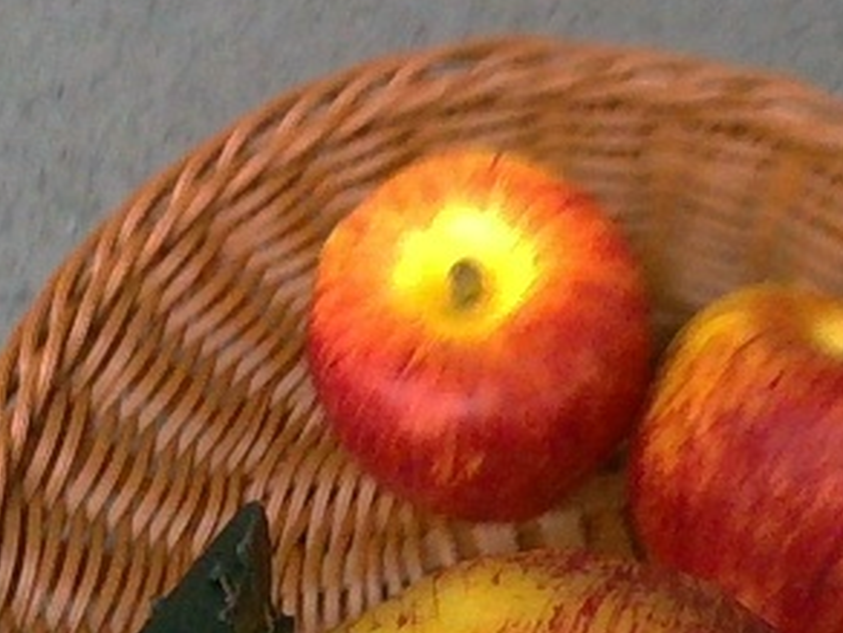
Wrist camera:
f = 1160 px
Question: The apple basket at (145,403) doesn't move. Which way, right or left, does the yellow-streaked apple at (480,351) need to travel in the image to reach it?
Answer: Left

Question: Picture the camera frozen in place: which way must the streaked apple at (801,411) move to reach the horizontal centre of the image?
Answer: Left

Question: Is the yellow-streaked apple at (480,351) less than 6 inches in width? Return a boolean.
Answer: True

